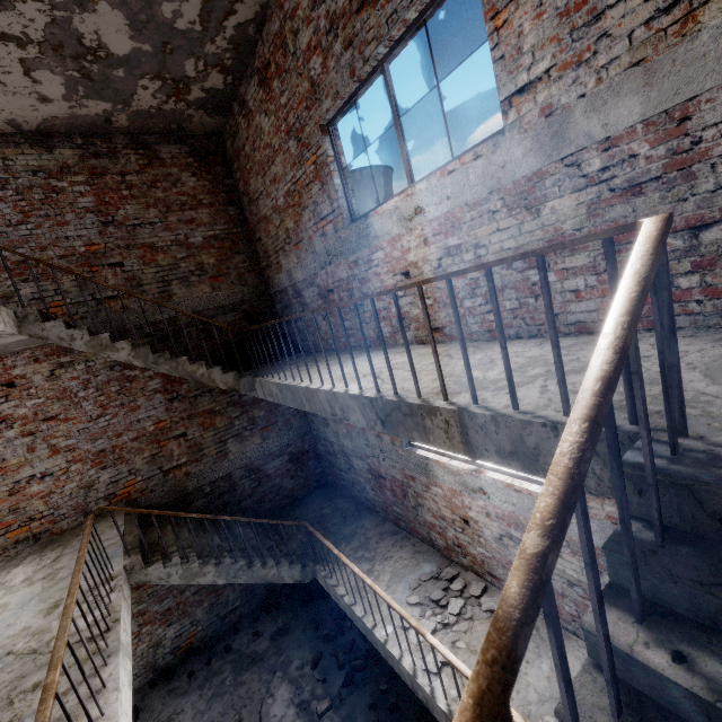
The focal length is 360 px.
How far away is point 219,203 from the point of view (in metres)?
7.77

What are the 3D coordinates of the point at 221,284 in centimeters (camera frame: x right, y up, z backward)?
(-301, 164, -780)

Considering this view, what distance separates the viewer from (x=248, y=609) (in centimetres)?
812

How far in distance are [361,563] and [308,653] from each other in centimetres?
237

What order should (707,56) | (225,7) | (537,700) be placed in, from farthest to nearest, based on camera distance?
(225,7), (537,700), (707,56)

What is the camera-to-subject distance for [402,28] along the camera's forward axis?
3559mm

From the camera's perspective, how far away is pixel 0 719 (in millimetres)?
3041

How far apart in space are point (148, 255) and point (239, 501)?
5465mm

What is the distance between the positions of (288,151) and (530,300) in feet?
15.3

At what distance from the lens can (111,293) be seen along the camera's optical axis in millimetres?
6734

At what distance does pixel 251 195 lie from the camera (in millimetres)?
7496

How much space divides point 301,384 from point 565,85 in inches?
139

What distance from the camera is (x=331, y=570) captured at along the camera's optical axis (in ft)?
20.2

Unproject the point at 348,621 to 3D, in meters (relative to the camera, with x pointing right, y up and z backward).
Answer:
(-0.26, -5.21, -7.23)

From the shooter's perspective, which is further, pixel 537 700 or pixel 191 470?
pixel 191 470

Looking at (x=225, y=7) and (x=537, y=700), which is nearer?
(x=537, y=700)

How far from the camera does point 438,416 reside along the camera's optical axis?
2.34m

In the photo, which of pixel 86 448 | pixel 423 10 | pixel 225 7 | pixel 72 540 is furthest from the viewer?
pixel 86 448

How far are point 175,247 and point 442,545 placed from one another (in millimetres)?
7446

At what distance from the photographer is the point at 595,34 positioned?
7.73ft

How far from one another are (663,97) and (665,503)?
2441mm

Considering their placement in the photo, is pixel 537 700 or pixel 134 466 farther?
pixel 134 466

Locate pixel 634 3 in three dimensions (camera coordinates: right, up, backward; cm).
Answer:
(164, 215, -217)
